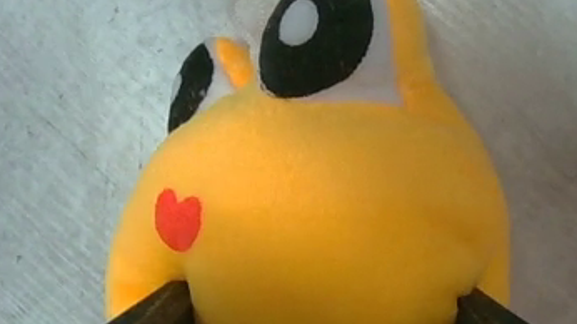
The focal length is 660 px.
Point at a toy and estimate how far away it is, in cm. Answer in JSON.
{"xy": [321, 199], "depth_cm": 11.7}
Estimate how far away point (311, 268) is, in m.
0.116
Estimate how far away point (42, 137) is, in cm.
21.4
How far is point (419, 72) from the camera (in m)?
0.129
